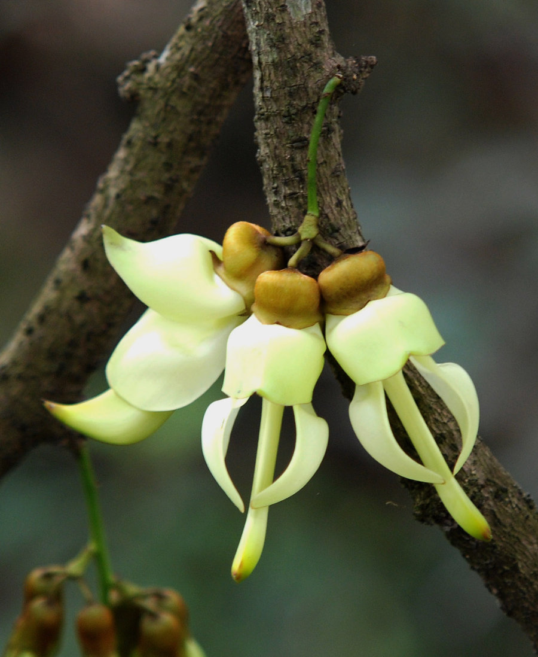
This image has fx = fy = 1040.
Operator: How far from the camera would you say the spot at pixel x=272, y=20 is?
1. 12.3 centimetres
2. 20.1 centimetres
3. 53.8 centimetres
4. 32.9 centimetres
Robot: 2
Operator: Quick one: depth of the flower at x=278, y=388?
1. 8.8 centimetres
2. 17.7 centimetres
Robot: 2
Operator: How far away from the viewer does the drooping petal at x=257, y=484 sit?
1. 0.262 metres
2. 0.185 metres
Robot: 2
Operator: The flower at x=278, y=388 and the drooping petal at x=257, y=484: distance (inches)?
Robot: 0.8 inches
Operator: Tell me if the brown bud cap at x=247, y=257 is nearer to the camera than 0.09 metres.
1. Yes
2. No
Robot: 2
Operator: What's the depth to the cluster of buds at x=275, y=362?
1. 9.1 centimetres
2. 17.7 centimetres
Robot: 2
